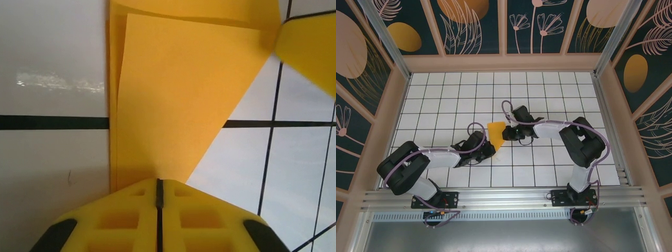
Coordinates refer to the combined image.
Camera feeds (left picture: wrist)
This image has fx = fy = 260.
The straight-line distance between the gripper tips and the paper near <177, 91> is 3.8 cm.
